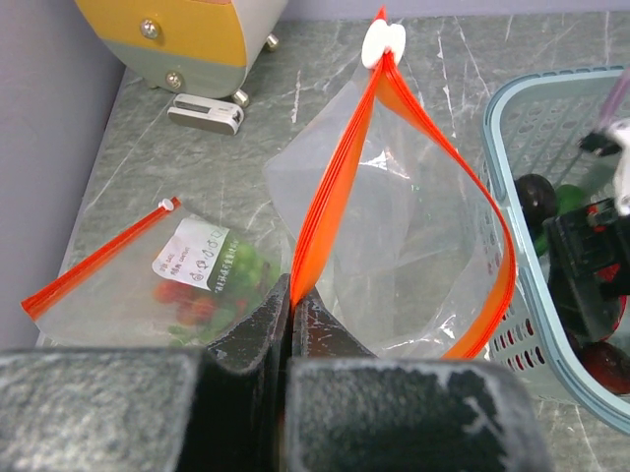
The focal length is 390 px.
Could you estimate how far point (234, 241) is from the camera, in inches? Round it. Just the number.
16
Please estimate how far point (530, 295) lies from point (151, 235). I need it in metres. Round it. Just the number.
0.34
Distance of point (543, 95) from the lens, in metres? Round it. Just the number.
0.35
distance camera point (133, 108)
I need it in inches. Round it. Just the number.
23
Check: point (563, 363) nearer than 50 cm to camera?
yes
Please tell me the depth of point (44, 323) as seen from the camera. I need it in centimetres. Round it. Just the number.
23
